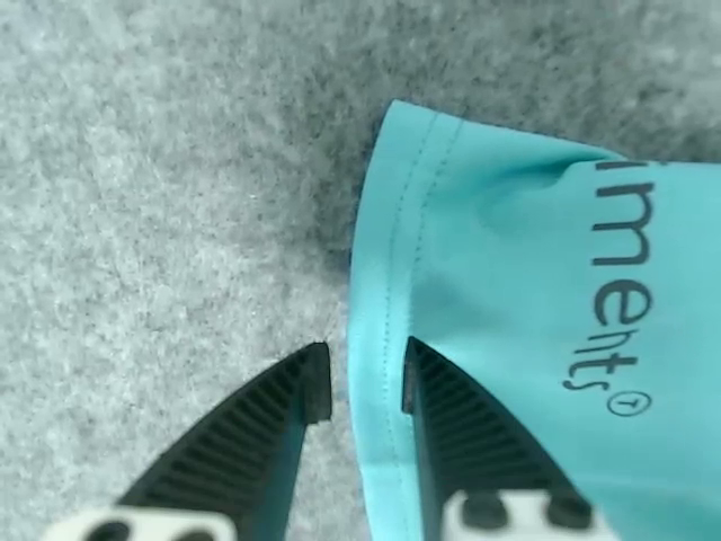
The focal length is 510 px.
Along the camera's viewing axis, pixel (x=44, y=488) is 166 millimetres out.
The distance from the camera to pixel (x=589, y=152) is 120 millimetres.
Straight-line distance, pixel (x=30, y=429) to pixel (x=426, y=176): 143 millimetres.
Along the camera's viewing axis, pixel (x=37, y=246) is 137 millimetres out.
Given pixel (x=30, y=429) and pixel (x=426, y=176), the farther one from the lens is pixel (x=30, y=429).
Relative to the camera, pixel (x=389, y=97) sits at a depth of 124 millimetres.
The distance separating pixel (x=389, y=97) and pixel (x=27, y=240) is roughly 103 millimetres.
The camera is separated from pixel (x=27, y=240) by 137 millimetres.
